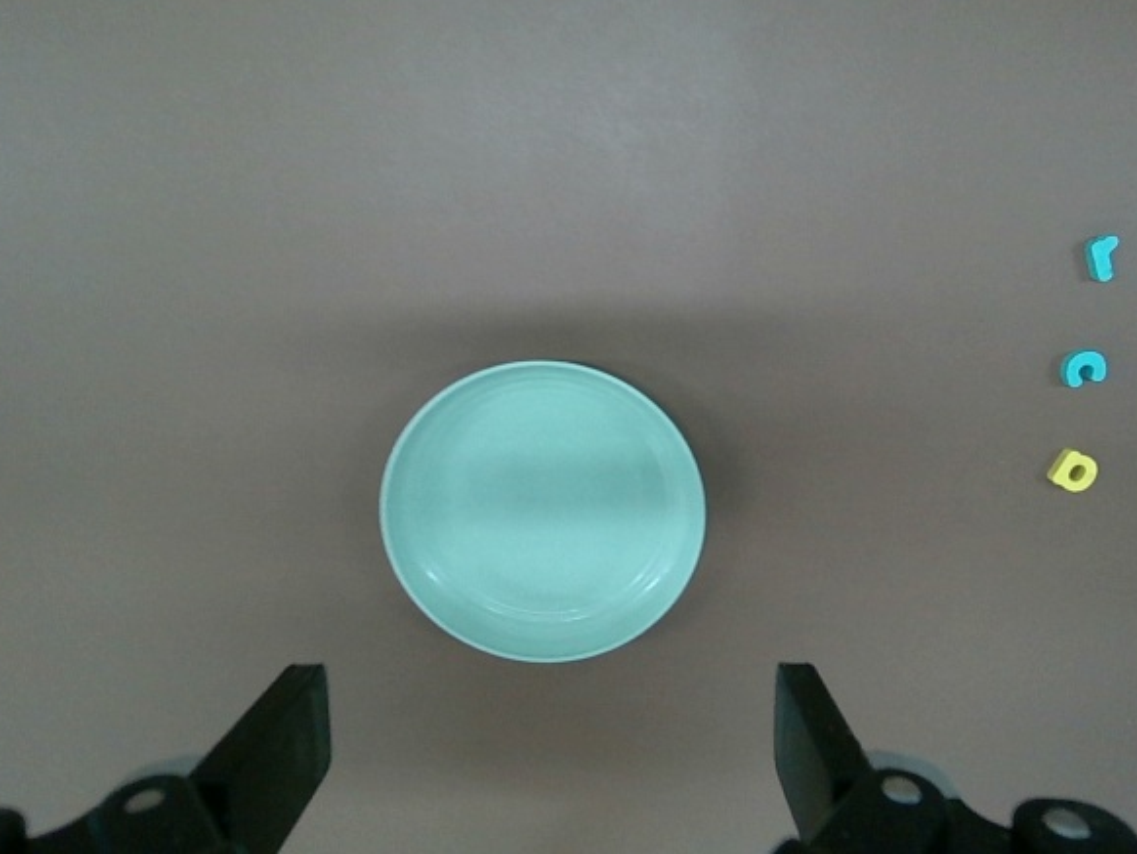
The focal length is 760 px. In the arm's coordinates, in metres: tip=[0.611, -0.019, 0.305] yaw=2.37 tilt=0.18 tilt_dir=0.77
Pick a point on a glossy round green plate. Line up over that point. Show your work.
Glossy round green plate: at (542, 503)
Spot straight below the gripper: (586, 372)
Offset right in the image ≈ -0.030 m
Offset up in the image ≈ -0.089 m
Image right, in the arm's axes = (cos(yaw), sin(yaw)) = (cos(2.37), sin(2.37)) = (-0.717, 0.697)
Image up, in the arm's axes = (-sin(yaw), cos(yaw)) = (-0.697, -0.717)
Move = offset right · image right + offset up · image up = -0.030 · (-0.717, 0.697) + (-0.089) · (-0.697, -0.717) = (0.084, 0.043) m
Target = tip + move = (0.611, -0.019) + (0.084, 0.043) = (0.695, 0.024) m
Length of the move = √(0.084² + 0.043²) = 0.094 m
Lined up to begin with (within 0.02 m)? 0.094 ≥ 0.02, so no
